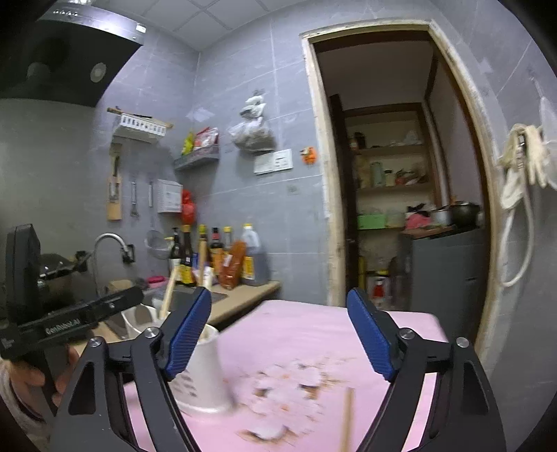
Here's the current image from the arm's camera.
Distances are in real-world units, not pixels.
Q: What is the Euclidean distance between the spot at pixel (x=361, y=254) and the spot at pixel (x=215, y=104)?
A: 175.1 cm.
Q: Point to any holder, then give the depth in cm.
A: (x=202, y=375), 19.1 cm
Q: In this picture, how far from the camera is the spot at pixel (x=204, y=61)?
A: 107.0 cm.
